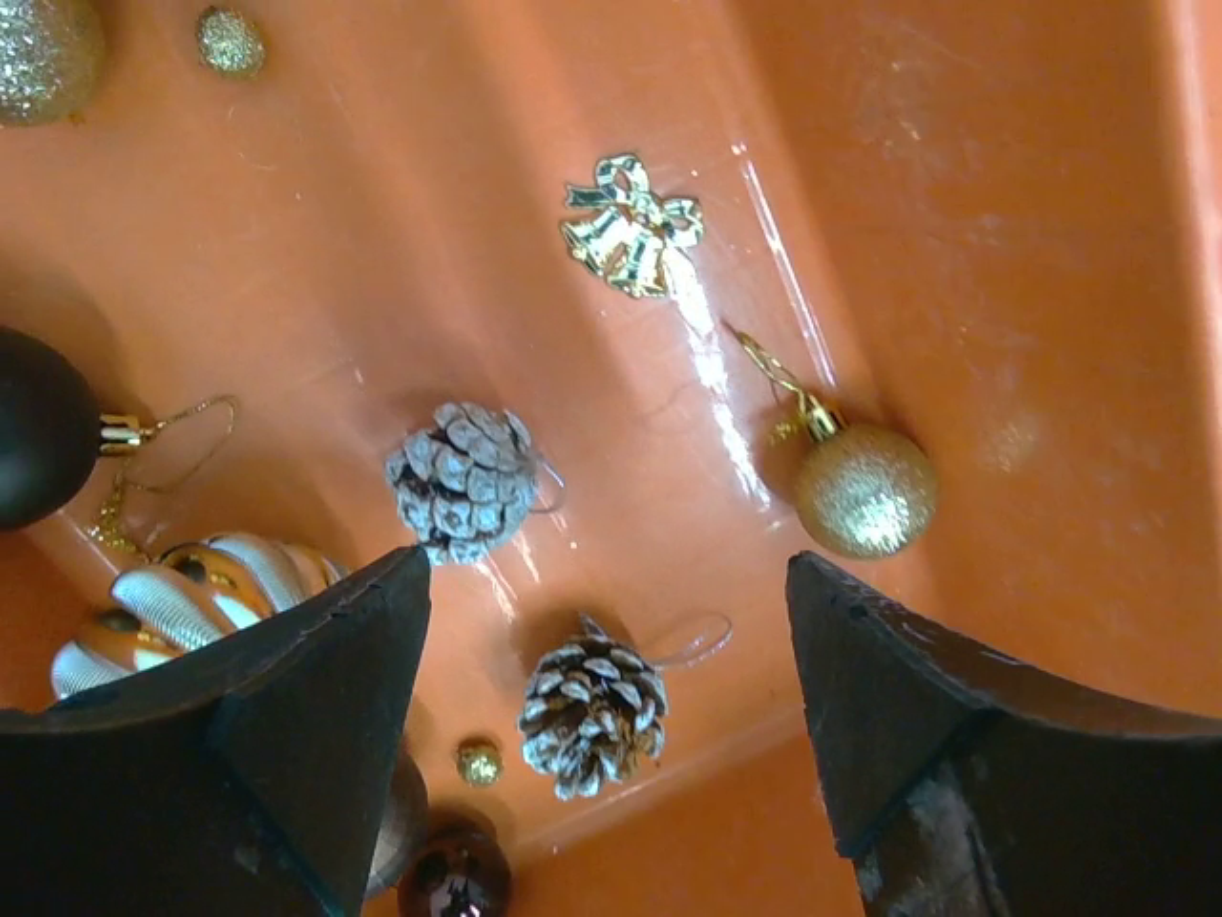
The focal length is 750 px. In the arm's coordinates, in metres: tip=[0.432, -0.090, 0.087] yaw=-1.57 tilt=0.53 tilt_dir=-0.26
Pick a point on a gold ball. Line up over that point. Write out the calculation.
Gold ball: pixel (867, 486)
Going straight down, the gripper lands at: (569, 444)
Gap right in the picture ≈ 0.076 m
Gap up in the picture ≈ -0.003 m
Picture right, in the arm's axes = (cos(yaw), sin(yaw)) = (cos(-1.57), sin(-1.57)) = (0.001, -1.000)
Picture up, in the arm's axes = (-sin(yaw), cos(yaw)) = (1.000, 0.001)
Move = gap right * picture right + gap up * picture up = 0.076 * (0.001, -1.000) + (-0.003) * (1.000, 0.001) = (-0.003, -0.076) m
Goal = tip + move = (0.432, -0.090) + (-0.003, -0.076) = (0.429, -0.166) m
Length of the move = sqrt((-0.003)^2 + (-0.076)^2) = 0.076 m
Already lined up (within 0.02 m)? 0.076 >= 0.02, so no
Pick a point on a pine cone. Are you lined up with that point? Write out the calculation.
Pine cone: pixel (596, 698)
Going straight down, the gripper lands at: (569, 444)
Gap right in the picture ≈ 0.004 m
Gap up in the picture ≈ -0.064 m
Picture right, in the arm's axes = (cos(yaw), sin(yaw)) = (cos(-1.57), sin(-1.57)) = (0.001, -1.000)
Picture up, in the arm's axes = (-sin(yaw), cos(yaw)) = (1.000, 0.001)
Move = gap right * picture right + gap up * picture up = 0.004 * (0.001, -1.000) + (-0.064) * (1.000, 0.001) = (-0.064, -0.004) m
Goal = tip + move = (0.432, -0.090) + (-0.064, -0.004) = (0.368, -0.094) m
Length of the move = sqrt((-0.064)^2 + (-0.004)^2) = 0.064 m
Lined up (within 0.02 m)? 0.064 >= 0.02, so no
